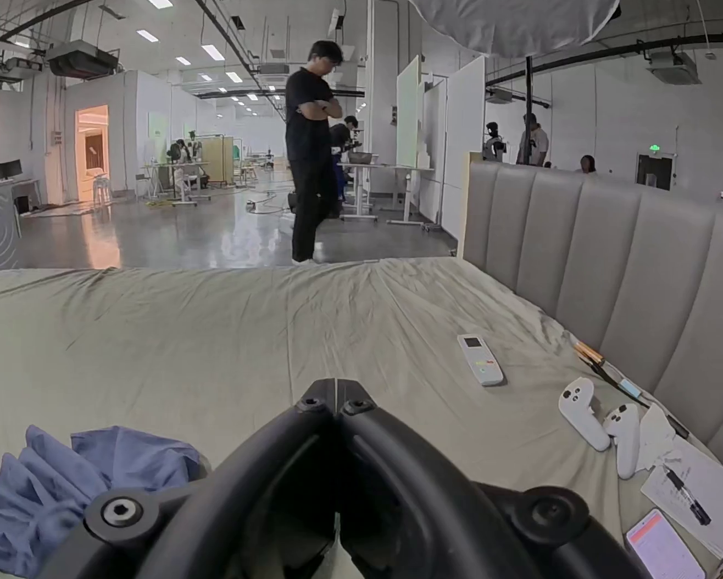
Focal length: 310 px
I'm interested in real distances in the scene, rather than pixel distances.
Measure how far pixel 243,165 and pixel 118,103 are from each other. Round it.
336 cm.
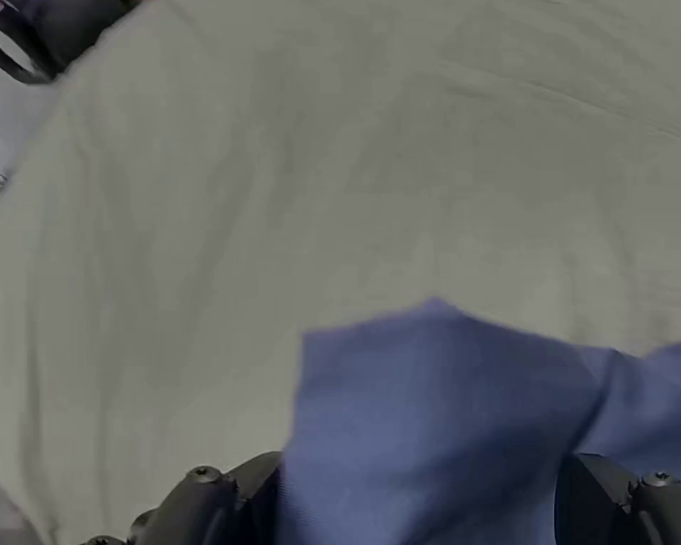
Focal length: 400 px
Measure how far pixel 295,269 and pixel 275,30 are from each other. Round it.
24 cm.
